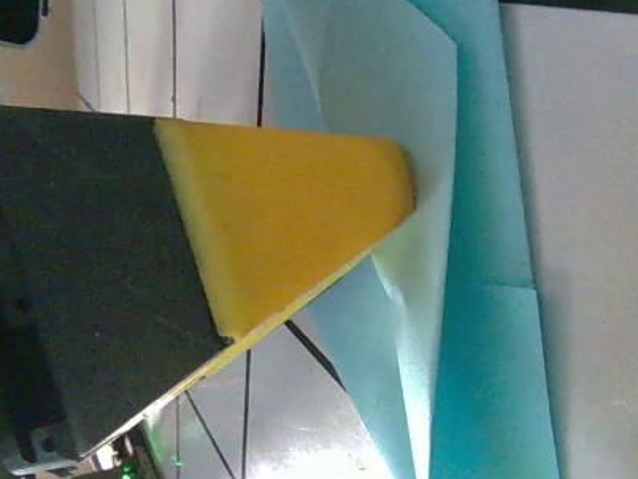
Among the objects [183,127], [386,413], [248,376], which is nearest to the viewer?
[183,127]

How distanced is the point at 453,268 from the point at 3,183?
8.0 centimetres

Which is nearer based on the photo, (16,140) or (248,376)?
(16,140)

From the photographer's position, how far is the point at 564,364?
3.99 inches

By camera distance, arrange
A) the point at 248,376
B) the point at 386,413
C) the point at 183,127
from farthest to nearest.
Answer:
1. the point at 248,376
2. the point at 386,413
3. the point at 183,127

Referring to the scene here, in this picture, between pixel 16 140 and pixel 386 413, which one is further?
pixel 386 413

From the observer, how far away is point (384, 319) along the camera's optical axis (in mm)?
149

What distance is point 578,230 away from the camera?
9.7cm

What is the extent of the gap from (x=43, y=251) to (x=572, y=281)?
0.084 m

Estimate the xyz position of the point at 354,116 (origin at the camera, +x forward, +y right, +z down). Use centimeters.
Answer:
(13.9, 0.8, -2.7)

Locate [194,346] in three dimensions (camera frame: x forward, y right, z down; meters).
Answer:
(0.096, -0.019, 0.016)

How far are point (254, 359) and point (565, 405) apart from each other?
0.147m

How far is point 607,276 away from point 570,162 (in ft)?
0.061

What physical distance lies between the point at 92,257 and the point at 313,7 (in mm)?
84

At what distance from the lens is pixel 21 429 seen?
113 millimetres

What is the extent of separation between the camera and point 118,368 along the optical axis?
0.099 m

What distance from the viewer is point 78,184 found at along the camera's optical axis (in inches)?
3.84

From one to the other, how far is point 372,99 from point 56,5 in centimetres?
52.2

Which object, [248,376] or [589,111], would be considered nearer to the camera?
[589,111]

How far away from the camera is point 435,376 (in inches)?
4.94

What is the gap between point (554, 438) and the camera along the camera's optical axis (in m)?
0.104

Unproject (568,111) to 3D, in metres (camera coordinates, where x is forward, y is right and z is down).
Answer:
(0.097, 0.039, -0.020)

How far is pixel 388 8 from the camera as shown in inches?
5.05
